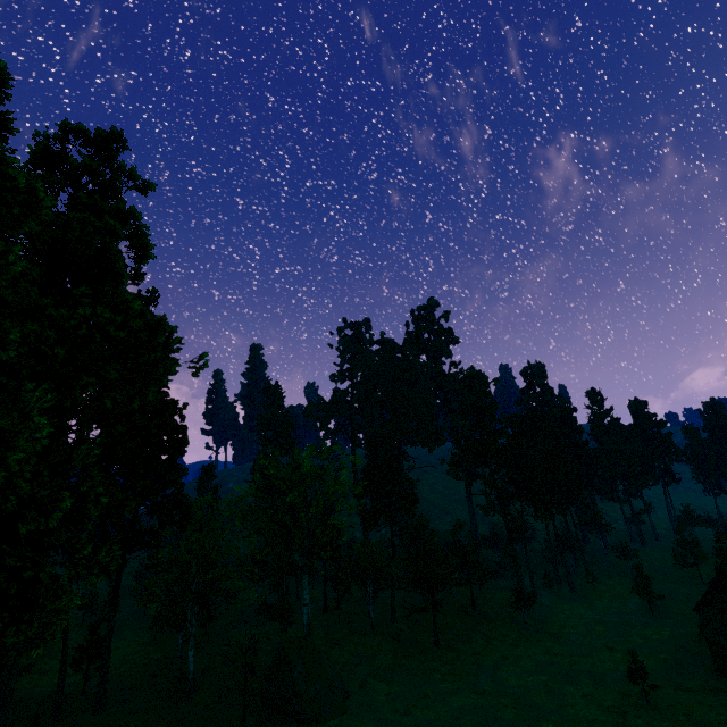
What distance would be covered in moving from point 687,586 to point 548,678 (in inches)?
1603

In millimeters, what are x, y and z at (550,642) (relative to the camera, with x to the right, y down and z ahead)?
(22056, 32917, 42906)

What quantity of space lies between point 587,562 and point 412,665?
5013cm

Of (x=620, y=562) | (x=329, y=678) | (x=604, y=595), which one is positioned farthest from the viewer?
(x=620, y=562)

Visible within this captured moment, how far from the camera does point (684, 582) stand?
194ft

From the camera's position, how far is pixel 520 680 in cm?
3444

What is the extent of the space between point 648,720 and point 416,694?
18119mm

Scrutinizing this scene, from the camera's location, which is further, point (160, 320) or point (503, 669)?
point (503, 669)

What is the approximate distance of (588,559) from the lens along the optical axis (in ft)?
236

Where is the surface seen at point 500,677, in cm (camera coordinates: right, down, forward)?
(1340, 3076, 3559)

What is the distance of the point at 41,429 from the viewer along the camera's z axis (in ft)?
24.9

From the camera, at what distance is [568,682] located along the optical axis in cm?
3362

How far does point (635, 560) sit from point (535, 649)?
135 feet

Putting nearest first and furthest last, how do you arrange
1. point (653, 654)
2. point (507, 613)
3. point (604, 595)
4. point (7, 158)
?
point (7, 158) → point (653, 654) → point (507, 613) → point (604, 595)

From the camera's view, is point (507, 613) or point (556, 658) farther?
point (507, 613)

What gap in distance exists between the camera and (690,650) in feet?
122

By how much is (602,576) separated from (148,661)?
7025cm

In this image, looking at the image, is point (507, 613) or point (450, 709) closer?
point (450, 709)

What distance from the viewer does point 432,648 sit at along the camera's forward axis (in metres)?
41.8

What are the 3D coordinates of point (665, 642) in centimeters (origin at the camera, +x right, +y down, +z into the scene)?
(3220, 2978, 3881)

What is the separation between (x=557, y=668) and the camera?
3638 centimetres

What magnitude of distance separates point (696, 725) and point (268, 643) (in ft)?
129

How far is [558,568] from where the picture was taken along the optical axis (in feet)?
232
